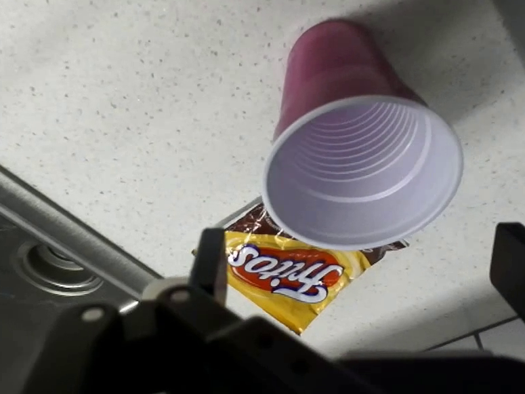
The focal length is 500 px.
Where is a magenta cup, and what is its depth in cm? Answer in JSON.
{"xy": [366, 159], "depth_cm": 26.6}
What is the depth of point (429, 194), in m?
0.24
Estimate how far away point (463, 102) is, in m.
0.34
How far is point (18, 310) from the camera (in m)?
0.66
